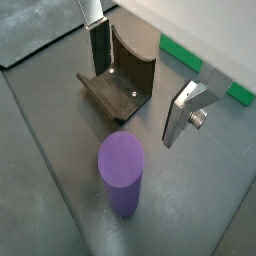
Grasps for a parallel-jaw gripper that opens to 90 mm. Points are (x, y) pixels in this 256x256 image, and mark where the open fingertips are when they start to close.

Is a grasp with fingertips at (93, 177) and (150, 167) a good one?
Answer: Yes

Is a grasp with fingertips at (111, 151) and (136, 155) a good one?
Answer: No

